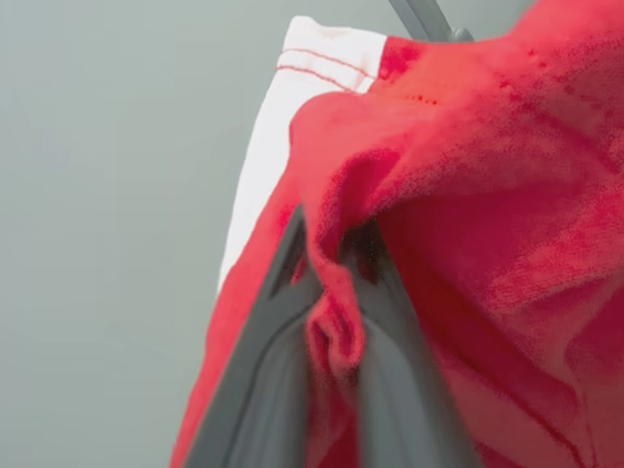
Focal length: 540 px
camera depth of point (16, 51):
0.431 m
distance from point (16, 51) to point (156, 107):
0.130 m
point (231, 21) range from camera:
0.554 m
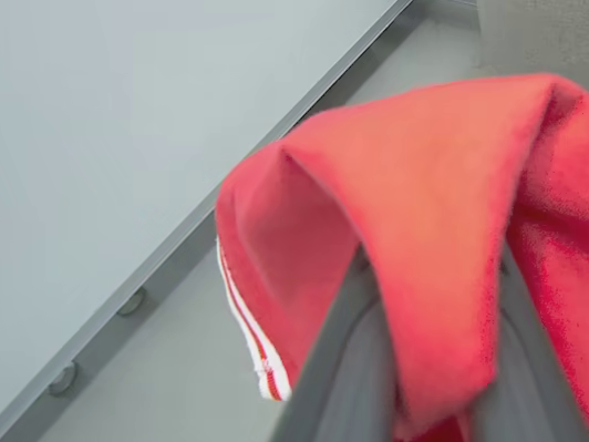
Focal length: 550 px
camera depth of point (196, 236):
0.730 m
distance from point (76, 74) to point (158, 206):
0.163 m
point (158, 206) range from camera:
0.607 m
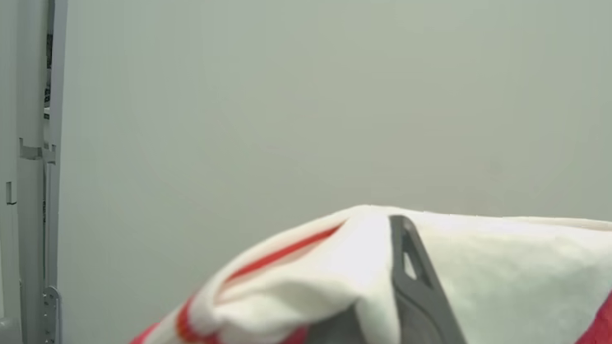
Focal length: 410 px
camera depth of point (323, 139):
0.593 m
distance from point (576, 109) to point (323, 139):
0.342 m
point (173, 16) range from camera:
0.632 m
